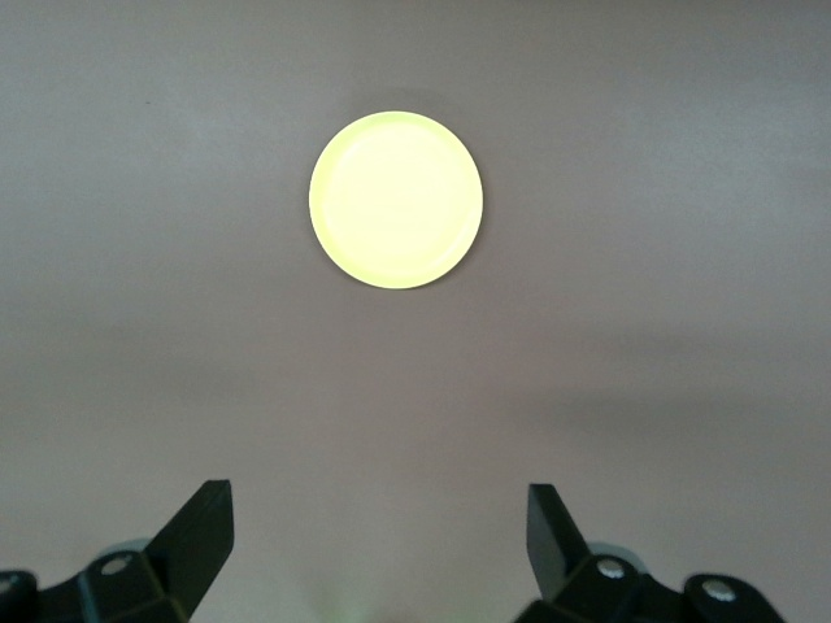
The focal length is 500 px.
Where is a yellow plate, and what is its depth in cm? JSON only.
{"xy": [396, 184], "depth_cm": 54.6}
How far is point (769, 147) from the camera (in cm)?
52.1
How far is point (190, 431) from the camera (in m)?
0.615
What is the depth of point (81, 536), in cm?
65.1
